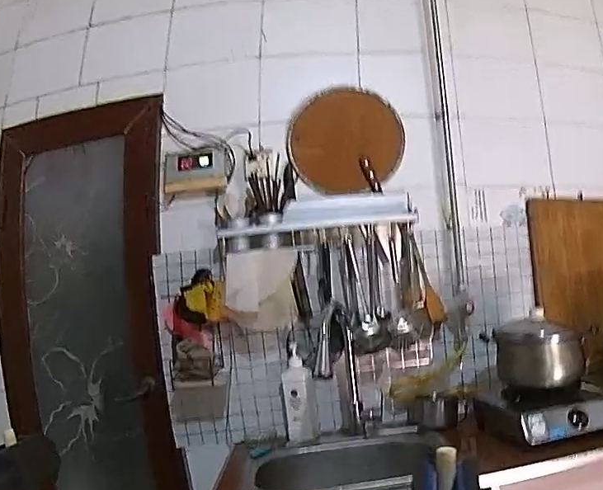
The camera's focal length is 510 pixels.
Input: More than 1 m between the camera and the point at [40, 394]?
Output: yes
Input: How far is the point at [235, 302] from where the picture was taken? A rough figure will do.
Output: 136 cm
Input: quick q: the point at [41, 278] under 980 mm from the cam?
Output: no
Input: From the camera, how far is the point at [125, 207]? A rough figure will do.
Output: 159 cm
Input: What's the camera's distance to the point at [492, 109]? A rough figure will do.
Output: 164 cm
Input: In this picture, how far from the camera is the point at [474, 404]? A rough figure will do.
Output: 132 cm
